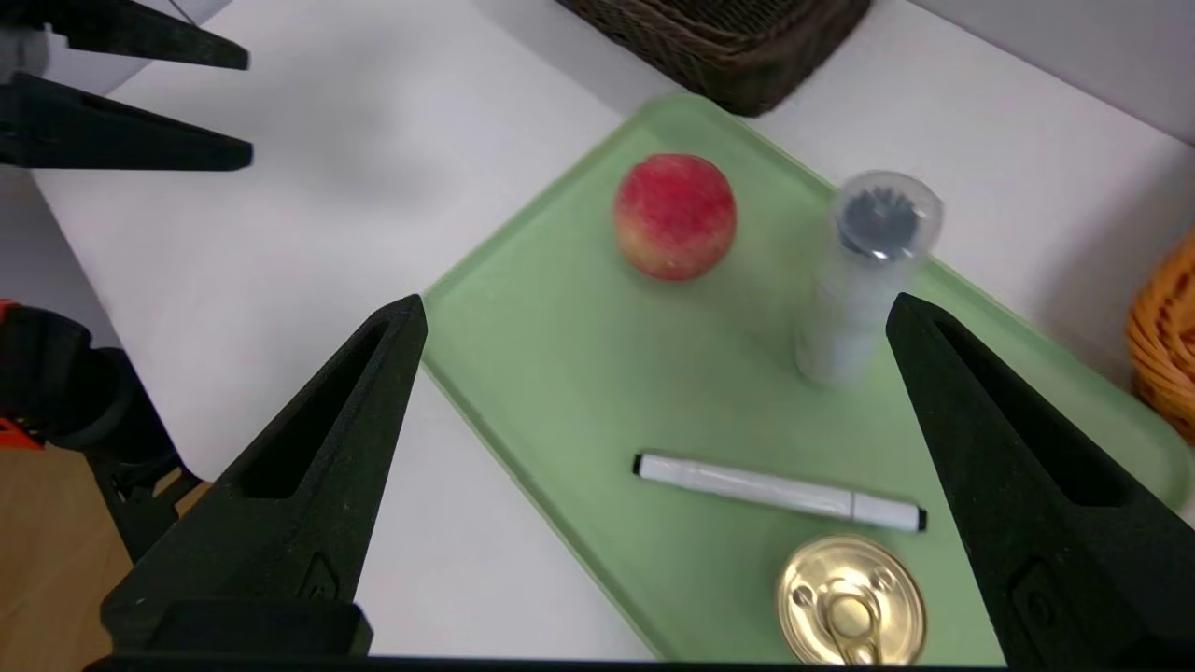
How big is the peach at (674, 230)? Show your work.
Actual span ≈ 7.2 cm
Edge pixels: (674, 153), (674, 280)
Span in the image = 280 − 153 = 127 px
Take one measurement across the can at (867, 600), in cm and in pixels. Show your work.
Actual span ≈ 6.5 cm
Edge pixels: (776, 600), (922, 600)
Span in the image = 922 − 776 = 146 px
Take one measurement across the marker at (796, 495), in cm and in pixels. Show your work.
Actual span ≈ 15.1 cm
Edge pixels: (633, 464), (925, 520)
Span in the image = √((925 − 633)² + (520 − 464)²) = 297 px
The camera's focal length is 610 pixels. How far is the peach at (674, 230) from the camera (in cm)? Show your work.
Depth = focal length × actual span ÷ span in the image = 610 × 7.2 ÷ 127 = 34.6 cm
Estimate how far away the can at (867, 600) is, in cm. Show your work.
Depth = focal length × actual span ÷ span in the image = 610 × 6.5 ÷ 146 = 27.2 cm
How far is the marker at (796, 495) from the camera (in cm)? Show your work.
Depth = focal length × actual span ÷ span in the image = 610 × 15.1 ÷ 297 = 31.0 cm
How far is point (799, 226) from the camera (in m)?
0.39
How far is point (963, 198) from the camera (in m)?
0.38
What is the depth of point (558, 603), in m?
0.34
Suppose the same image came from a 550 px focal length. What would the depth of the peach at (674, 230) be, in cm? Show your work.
Depth = focal length × actual span ÷ span in the image = 550 × 7.2 ÷ 127 = 31.2 cm
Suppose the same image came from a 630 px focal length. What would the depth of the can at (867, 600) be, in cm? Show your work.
Depth = focal length × actual span ÷ span in the image = 630 × 6.5 ÷ 146 = 28.0 cm
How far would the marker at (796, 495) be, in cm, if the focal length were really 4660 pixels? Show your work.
Depth = focal length × actual span ÷ span in the image = 4660 × 15.1 ÷ 297 = 236.9 cm
